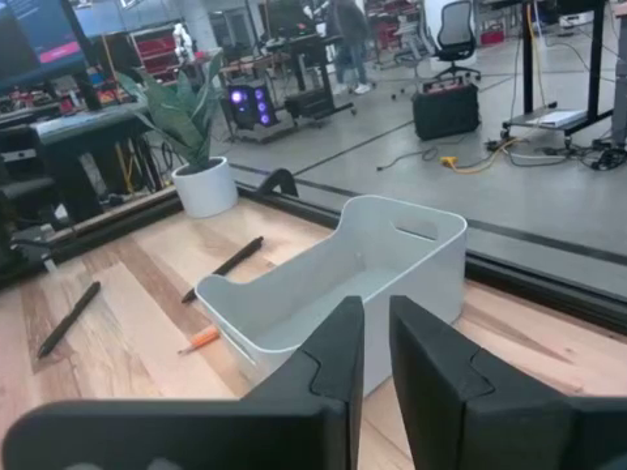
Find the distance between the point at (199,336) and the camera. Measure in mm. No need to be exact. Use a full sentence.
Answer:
Looking through the camera, the point at (199,336) is about 414 millimeters away.
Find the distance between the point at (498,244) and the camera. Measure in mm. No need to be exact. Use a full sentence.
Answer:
Looking through the camera, the point at (498,244) is about 1961 millimeters away.
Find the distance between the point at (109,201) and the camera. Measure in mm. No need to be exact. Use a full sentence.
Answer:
Looking through the camera, the point at (109,201) is about 1126 millimeters away.
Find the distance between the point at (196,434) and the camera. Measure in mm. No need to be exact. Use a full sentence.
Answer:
Looking through the camera, the point at (196,434) is about 37 millimeters away.
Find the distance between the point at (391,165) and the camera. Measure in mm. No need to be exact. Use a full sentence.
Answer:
Looking through the camera, the point at (391,165) is about 3308 millimeters away.
